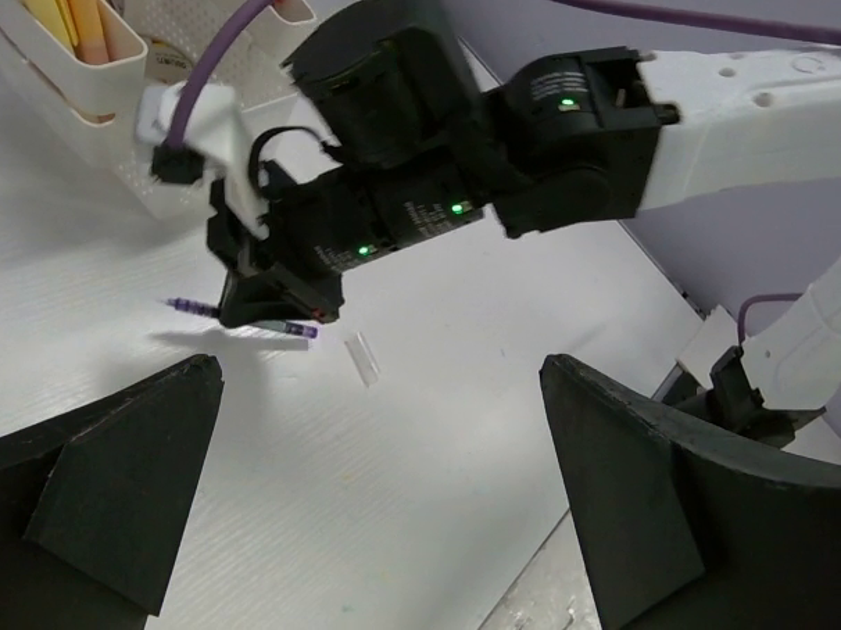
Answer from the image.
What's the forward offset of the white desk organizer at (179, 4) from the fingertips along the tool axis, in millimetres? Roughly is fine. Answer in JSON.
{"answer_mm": 403}
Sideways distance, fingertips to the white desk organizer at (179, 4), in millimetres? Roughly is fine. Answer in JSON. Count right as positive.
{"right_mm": -180}
